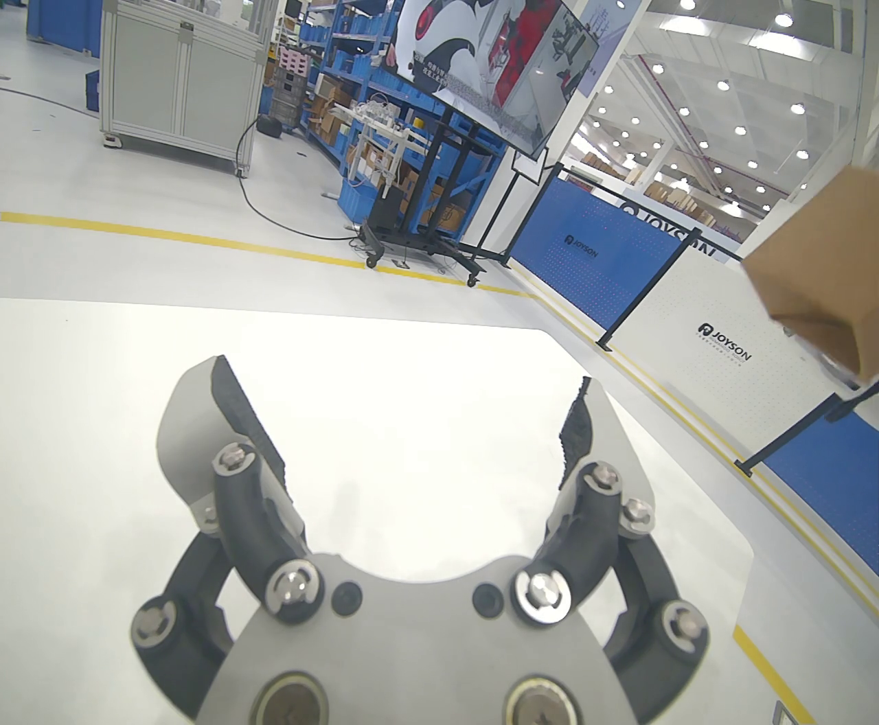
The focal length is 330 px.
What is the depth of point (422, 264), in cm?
274.4
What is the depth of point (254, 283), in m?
1.545
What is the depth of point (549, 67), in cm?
183.3
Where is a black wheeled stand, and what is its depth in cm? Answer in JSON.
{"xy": [380, 230], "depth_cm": 239.9}
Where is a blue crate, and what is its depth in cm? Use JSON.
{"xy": [355, 200], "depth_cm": 278.6}
